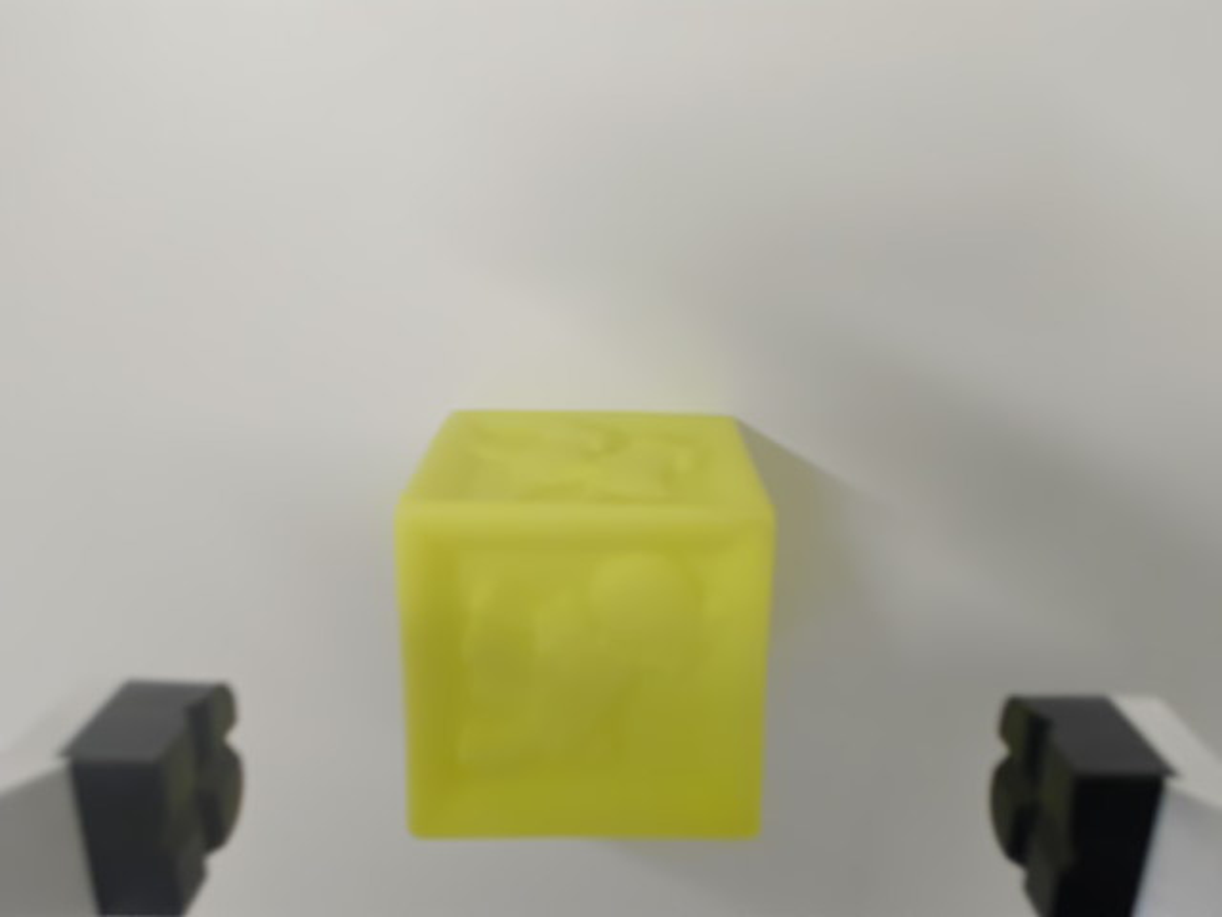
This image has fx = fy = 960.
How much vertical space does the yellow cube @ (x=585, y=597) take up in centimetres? 4.9 cm
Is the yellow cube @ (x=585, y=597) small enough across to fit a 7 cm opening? Yes
